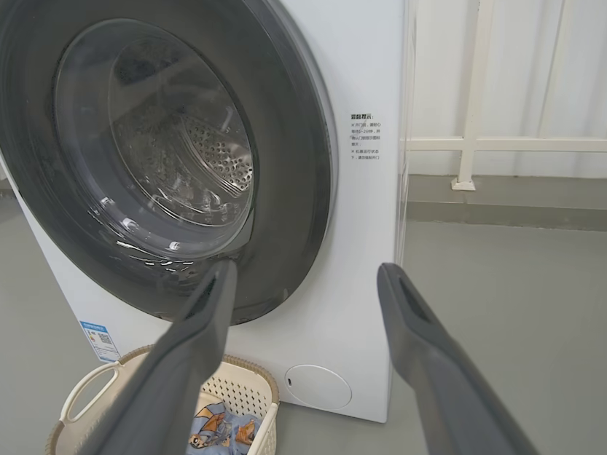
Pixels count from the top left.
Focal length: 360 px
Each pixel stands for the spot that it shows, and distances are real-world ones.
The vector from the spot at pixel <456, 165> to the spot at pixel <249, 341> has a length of 91 cm.
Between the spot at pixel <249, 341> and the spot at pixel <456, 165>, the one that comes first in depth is the spot at pixel <249, 341>.
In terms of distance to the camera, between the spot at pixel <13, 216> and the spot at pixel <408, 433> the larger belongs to the spot at pixel <13, 216>.
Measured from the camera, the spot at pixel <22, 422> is 61 cm away.
